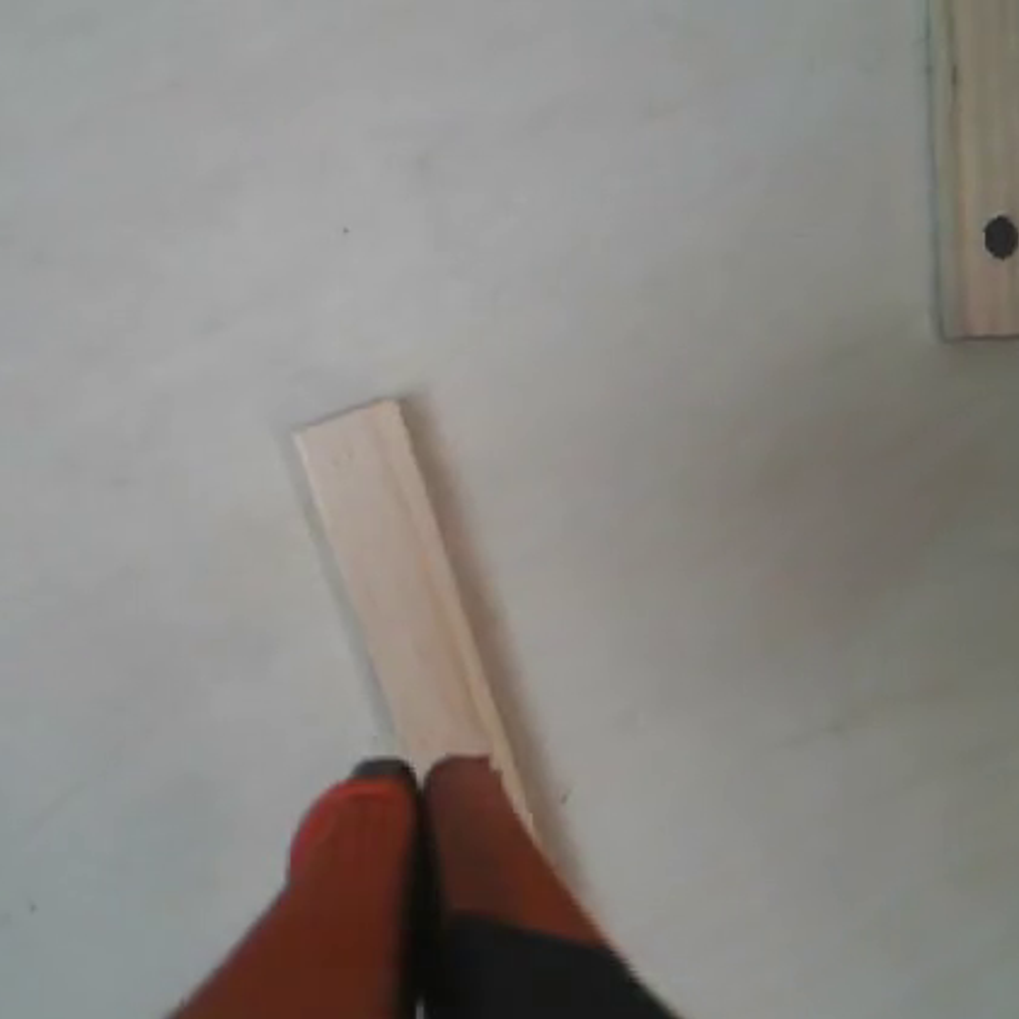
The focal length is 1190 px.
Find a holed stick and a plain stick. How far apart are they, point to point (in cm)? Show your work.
Holed stick: pixel (988, 146), depth: about 21.1 cm
Plain stick: pixel (398, 567), depth: about 19.5 cm
Difference in the image plane: about 12.7 cm
Depth difference = 21.1 - 19.5 = 1.6 cm
Distance = sqrt(difference in the image plane^2 + depth difference^2) = sqrt(12.7^2 + 1.6^2) = 12.8 cm
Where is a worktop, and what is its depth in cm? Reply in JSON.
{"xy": [6, 364], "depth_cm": 18.1}
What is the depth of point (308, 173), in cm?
19.0
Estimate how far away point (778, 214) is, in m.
0.208
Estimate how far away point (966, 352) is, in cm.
21.6
